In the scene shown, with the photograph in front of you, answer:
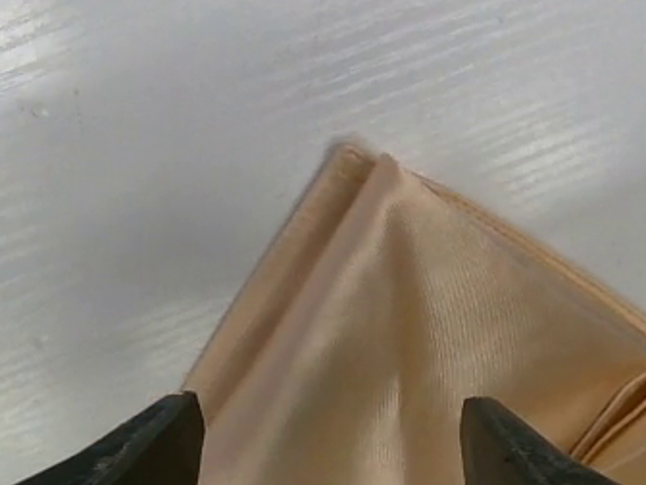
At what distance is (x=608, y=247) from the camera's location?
21.6cm

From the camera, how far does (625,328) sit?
0.744 ft

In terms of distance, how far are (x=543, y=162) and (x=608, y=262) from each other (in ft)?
0.130

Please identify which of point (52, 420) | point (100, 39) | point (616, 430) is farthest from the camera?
point (616, 430)

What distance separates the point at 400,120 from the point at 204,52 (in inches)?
1.95

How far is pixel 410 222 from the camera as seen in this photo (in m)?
0.199

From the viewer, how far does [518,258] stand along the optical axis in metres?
0.210

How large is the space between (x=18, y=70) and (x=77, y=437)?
90 millimetres

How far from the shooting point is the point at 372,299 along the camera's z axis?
20.3cm

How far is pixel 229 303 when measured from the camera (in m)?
0.193

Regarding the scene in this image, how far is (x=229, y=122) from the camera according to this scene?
0.180 m

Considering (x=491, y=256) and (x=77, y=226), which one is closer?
(x=77, y=226)

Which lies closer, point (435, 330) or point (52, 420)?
point (52, 420)

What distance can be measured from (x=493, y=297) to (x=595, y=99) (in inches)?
2.35

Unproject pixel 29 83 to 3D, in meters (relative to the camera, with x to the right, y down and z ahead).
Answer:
(-0.062, -0.033, 0.167)

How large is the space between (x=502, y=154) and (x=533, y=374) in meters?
0.069

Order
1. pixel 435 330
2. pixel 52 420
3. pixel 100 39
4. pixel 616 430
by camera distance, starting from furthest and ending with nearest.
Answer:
pixel 616 430 → pixel 435 330 → pixel 52 420 → pixel 100 39

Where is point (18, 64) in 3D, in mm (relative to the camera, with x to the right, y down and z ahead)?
(-64, -37, 166)

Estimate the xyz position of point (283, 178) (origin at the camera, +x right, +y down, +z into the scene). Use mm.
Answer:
(-9, -15, 187)

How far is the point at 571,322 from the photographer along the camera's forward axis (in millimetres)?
221

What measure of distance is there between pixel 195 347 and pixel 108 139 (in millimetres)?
56

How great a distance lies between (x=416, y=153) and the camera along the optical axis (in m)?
0.194

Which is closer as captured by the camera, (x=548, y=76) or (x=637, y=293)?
(x=548, y=76)
